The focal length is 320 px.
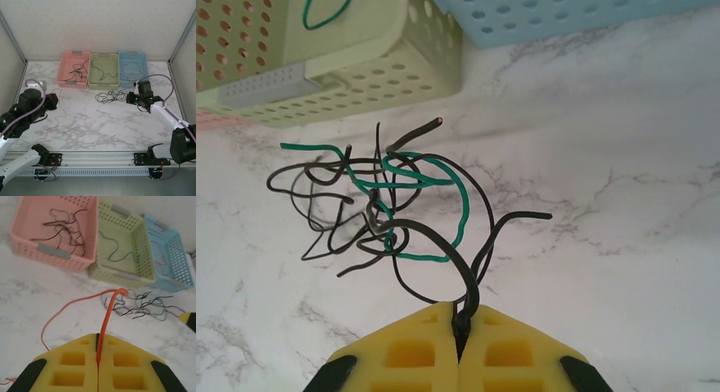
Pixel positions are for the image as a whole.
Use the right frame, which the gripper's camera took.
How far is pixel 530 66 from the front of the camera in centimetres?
20.9

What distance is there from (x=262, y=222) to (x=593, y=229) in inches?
11.09

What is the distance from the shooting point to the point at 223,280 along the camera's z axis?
309 millimetres

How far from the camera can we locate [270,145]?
12.11 inches

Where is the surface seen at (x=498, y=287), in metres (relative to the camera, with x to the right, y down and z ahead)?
(0.025, 0.055, 0.199)

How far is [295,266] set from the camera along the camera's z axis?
273 millimetres

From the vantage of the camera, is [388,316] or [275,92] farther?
[388,316]

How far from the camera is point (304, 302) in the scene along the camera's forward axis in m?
0.263

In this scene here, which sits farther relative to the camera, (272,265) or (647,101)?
(272,265)

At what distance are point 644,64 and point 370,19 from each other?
0.706 ft

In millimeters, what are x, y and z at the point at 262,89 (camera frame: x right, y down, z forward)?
(-115, -64, 189)

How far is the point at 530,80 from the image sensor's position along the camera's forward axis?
208mm

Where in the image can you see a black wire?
(442, 243)

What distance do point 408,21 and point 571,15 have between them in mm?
92

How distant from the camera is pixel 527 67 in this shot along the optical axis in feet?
0.688

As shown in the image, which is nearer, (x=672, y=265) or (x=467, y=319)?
(x=467, y=319)

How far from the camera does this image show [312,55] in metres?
0.295

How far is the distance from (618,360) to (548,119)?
141mm
